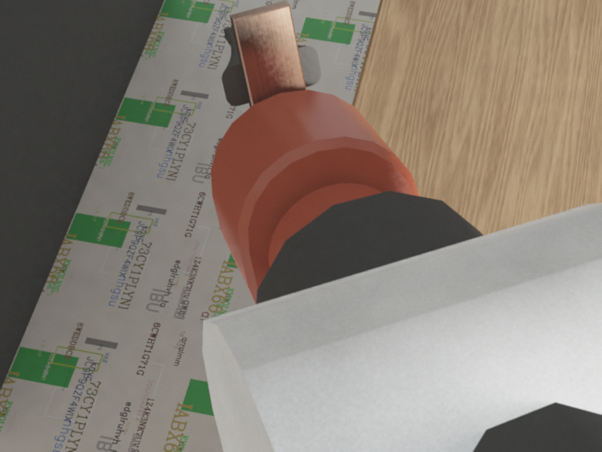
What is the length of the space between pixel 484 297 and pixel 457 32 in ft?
1.674

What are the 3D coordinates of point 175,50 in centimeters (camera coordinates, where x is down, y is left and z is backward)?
(-22.6, 16.1, -172.7)

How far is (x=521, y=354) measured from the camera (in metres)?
0.283

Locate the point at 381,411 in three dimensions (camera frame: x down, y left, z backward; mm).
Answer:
(38, -17, -274)

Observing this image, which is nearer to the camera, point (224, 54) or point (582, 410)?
point (582, 410)

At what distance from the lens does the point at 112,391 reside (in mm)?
1408

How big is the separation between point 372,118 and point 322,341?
0.464 m

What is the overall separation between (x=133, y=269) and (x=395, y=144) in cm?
82.0

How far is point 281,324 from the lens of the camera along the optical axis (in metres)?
0.295

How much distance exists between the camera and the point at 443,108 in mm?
745

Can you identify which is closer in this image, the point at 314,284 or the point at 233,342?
the point at 233,342

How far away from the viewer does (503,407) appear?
27.7 centimetres

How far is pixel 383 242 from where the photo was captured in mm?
342

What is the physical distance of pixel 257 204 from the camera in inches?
15.94

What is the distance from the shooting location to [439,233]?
346 mm

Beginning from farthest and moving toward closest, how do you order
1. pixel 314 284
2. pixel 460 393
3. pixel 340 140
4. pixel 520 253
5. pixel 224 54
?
pixel 224 54, pixel 340 140, pixel 314 284, pixel 520 253, pixel 460 393

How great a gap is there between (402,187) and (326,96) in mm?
46

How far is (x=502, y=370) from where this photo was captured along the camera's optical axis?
28.0cm

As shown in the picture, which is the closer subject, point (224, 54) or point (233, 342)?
point (233, 342)

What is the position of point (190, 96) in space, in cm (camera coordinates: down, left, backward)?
(-16.2, 13.9, -167.5)

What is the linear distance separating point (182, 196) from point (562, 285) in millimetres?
1296

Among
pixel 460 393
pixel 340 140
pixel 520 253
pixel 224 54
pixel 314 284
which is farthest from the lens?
pixel 224 54
